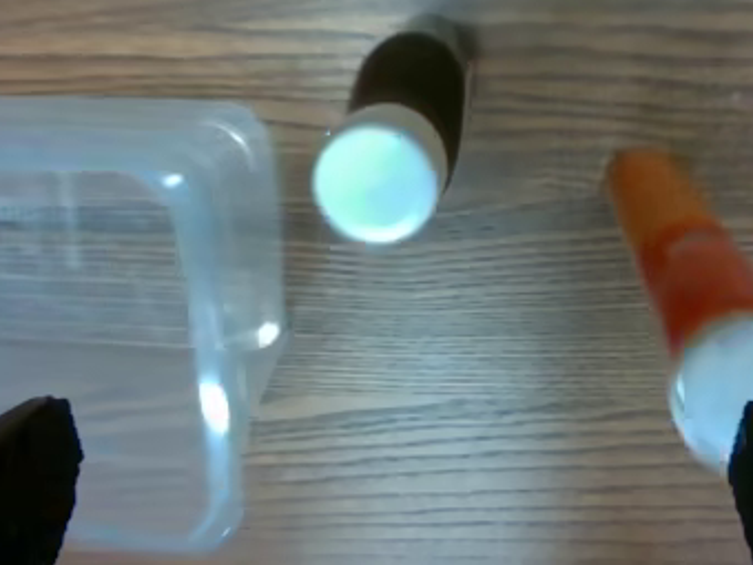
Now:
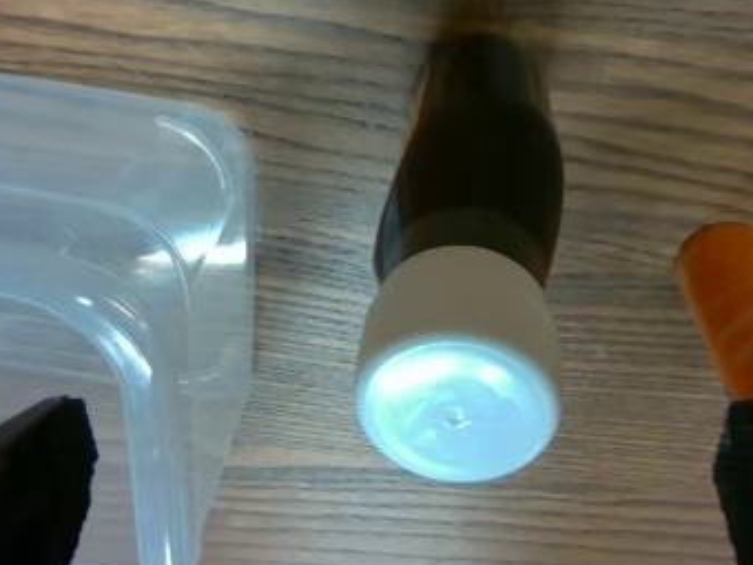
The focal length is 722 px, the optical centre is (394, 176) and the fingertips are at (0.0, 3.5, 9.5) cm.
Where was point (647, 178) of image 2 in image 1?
[567, 118]
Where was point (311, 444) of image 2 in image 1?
[341, 389]
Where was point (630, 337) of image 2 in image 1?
[583, 257]
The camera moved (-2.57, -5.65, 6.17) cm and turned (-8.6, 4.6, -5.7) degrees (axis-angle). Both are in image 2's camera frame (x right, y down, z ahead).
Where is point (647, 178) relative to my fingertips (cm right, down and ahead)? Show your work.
Match in image 1: (567, 118)
Lens distortion: small
Corrected for the turn = (567, 118) rotated by (8.6, -4.6, 5.7) degrees = (520, 24)
Parallax in y = 24 - 178 = -154 px
Pixels from centre = 24 - 176 = -152 px
Depth = (focal length · move down - pixels from centre · move ahead) / parallax = (722 · (-5.65) - (-152) · 6.17) / (-154) = (-4079.3 - (-937.84)) / (-154) = -3141.46 / (-154) = 20.4 cm
Right of the camera = (x - centre x) · depth / focal length = (647 - 394) · 20.4 / 722 = 7.1 cm
Down from the camera = (y - centre y) · depth / focal length = (178 - 176) · 20.4 / 722 = 0.1 cm
From the fingertips = (right, down, depth) - fingertips = (7.1, 0.1, 20.4) - (0.0, 3.5, 9.5) = (7.1, -3.4, 10.9) cm
Between the fingers? no
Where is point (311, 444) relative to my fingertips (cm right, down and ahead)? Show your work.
Match in image 1: (341, 389)
Lens distortion: small
Corrected for the turn = (341, 389) rotated by (8.6, -4.6, 5.7) degrees = (270, 268)
Parallax in y = 268 - 444 = -176 px
Pixels from centre = 268 - 176 = 92 px
Depth = (focal length · move down - pixels from centre · move ahead) / parallax = (722 · (-5.65) - 92 · 6.17) / (-176) = (-4079.3 - 567.64) / (-176) = -4646.94 / (-176) = 26.4 cm
Right of the camera = (x - centre x) · depth / focal length = (311 - 394) · 26.4 / 722 = -3.0 cm
Down from the camera = (y - centre y) · depth / focal length = (444 - 176) · 26.4 / 722 = 9.8 cm
From the fingertips = (right, down, depth) - fingertips = (-3.0, 9.8, 26.4) - (0.0, 3.5, 9.5) = (-3.0, 6.3, 16.9) cm
Between the fingers? no
